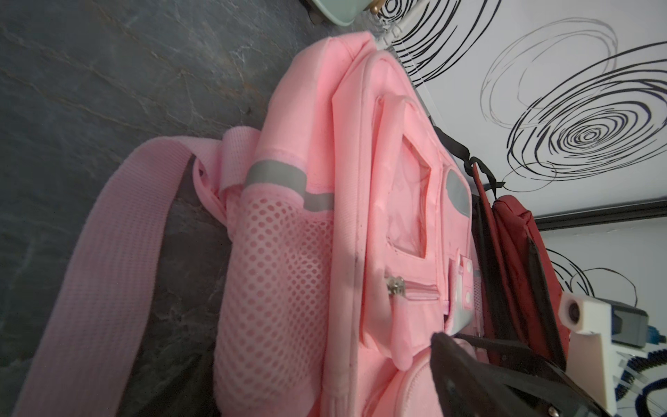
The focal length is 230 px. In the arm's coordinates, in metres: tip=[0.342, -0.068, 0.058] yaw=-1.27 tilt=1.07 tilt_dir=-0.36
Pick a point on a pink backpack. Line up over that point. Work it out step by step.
Pink backpack: pixel (350, 271)
Spot straight below the gripper: (331, 342)
Offset right in the picture: about 0.008 m
Offset up in the picture: about 0.027 m
Picture right, in the arm's axes = (cos(yaw), sin(yaw)) = (cos(-1.27), sin(-1.27)) = (0.296, -0.955)
Picture up, in the arm's axes = (-sin(yaw), cos(yaw)) = (0.955, 0.296)
Move = offset right * picture right + offset up * picture up = 0.008 * (0.296, -0.955) + 0.027 * (0.955, 0.296) = (0.028, 0.000) m
Target = tip + move = (0.342, -0.068) + (0.028, 0.000) = (0.370, -0.068) m
Length of the move = sqrt(0.028^2 + 0.000^2) = 0.028 m
Lined up before the move (within 0.02 m)? 0.028 >= 0.02, so no
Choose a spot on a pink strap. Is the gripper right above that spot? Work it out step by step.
Pink strap: pixel (75, 383)
Spot straight below the gripper: (331, 342)
Offset right in the picture: about -0.069 m
Offset up in the picture: about -0.008 m
Picture right, in the arm's axes = (cos(yaw), sin(yaw)) = (cos(-1.27), sin(-1.27)) = (0.296, -0.955)
Picture up, in the arm's axes = (-sin(yaw), cos(yaw)) = (0.955, 0.296)
Move = offset right * picture right + offset up * picture up = -0.069 * (0.296, -0.955) + (-0.008) * (0.955, 0.296) = (-0.028, 0.064) m
Target = tip + move = (0.342, -0.068) + (-0.028, 0.064) = (0.314, -0.004) m
Length of the move = sqrt((-0.028)^2 + 0.064^2) = 0.070 m
Lined up (within 0.02 m)? 0.070 >= 0.02, so no
